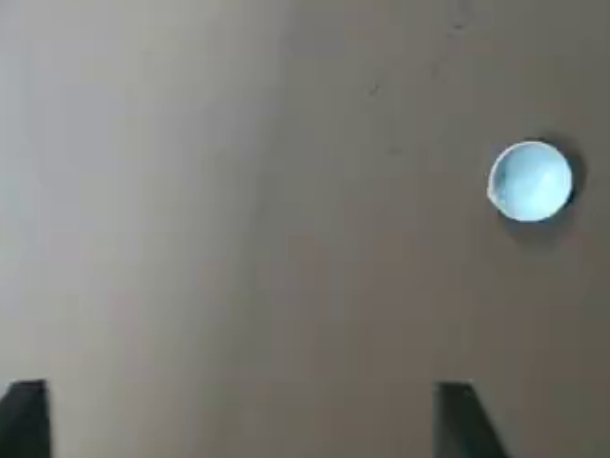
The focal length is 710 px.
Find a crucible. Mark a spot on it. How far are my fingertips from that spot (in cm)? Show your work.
Where the fingertips would meet: at (248, 396), depth ≈ 15.6 cm
Crucible: at (533, 183), depth ≈ 59.4 cm
Ahead = object depth − fingertip depth = 59.4 − 15.6 = 43.8 cm
Right of the fingertips ≈ 21.5 cm
Down from the fingertips ≈ -2.4 cm
Distance = √(ahead² + right² + down²) = √(43.8² + 21.5² + (-2.4)²) = 48.9 cm
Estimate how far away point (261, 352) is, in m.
0.63
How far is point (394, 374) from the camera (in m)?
0.62
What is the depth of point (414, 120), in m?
0.60
